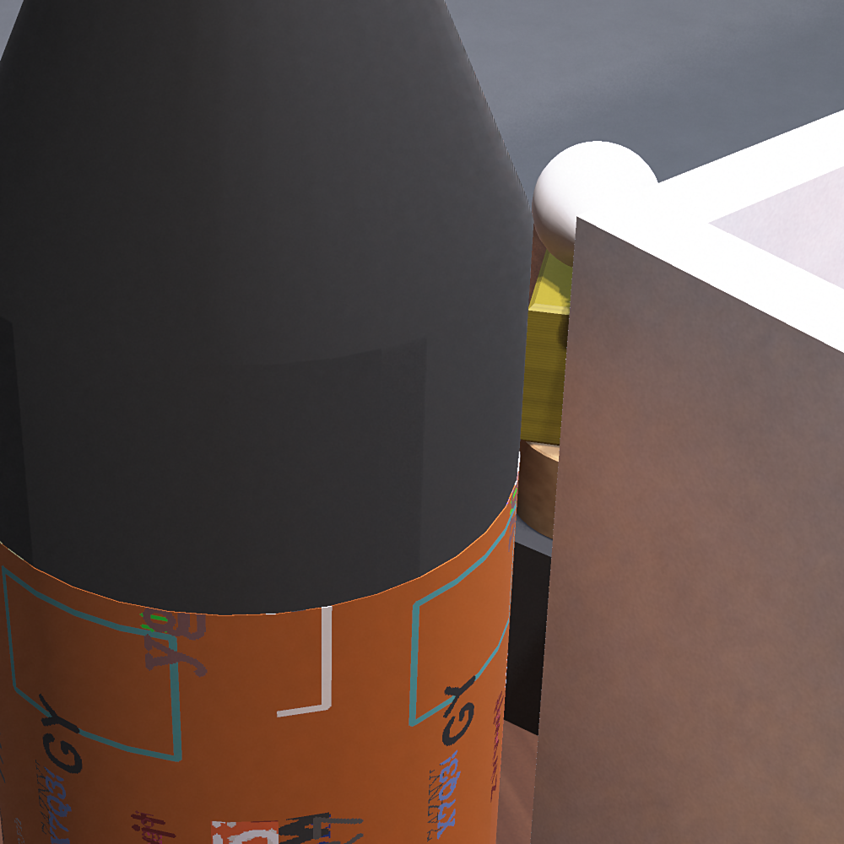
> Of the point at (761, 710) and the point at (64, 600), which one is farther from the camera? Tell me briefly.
The more distant is the point at (761, 710).
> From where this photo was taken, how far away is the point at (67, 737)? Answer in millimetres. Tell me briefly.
284 millimetres.
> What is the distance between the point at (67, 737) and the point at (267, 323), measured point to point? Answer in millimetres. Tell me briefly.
Approximately 72 millimetres.
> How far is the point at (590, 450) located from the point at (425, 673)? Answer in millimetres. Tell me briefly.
Around 62 millimetres, point to point.
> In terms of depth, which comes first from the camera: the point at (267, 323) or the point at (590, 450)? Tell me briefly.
The point at (267, 323) is closest.
